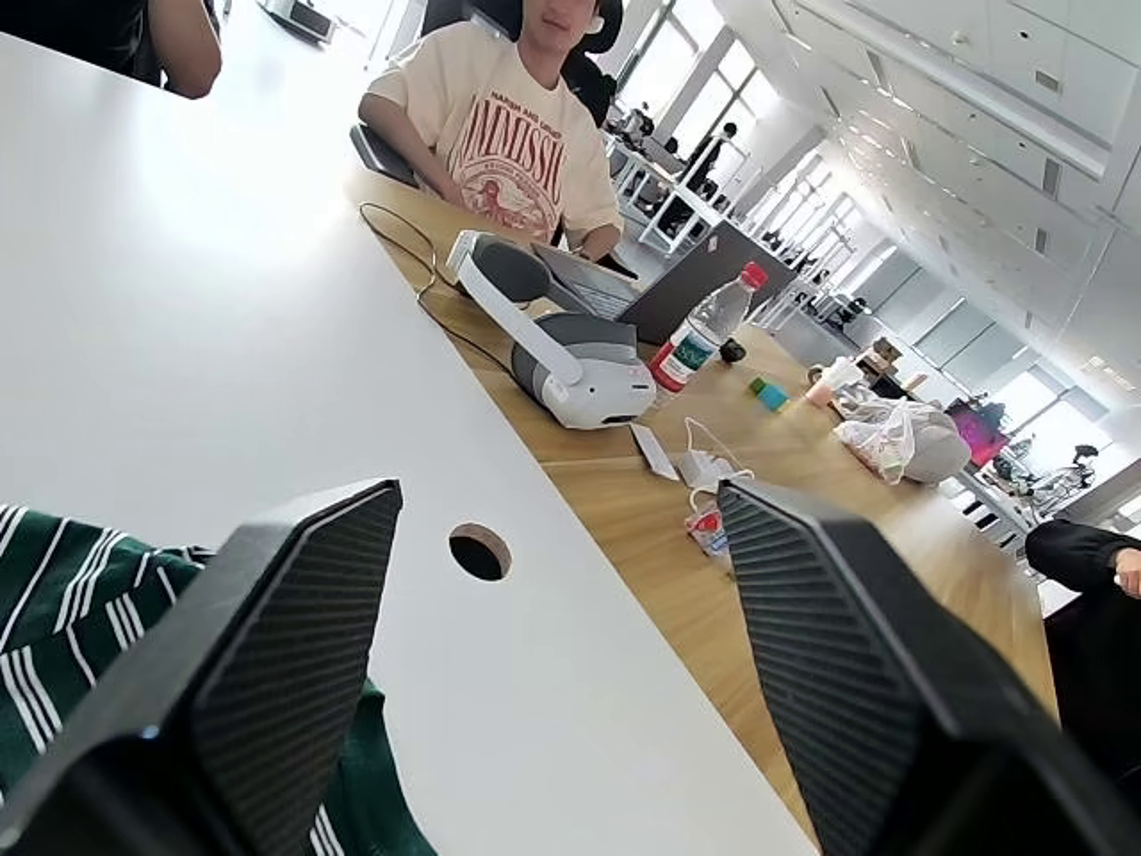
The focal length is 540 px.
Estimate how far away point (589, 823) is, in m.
0.282
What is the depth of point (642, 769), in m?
0.326
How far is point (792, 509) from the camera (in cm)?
7.8
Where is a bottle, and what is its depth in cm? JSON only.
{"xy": [715, 320], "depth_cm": 68.7}
